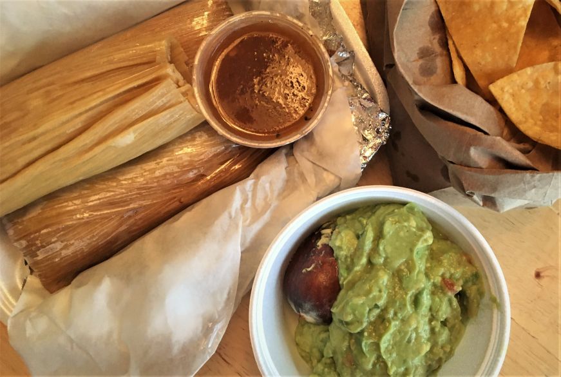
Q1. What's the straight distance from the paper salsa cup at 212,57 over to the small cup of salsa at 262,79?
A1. 1.0 in

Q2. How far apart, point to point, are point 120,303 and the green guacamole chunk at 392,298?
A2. 4.6 in

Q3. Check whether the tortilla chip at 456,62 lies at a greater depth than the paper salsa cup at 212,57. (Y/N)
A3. N

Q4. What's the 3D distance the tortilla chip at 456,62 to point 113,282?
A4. 6.9 in

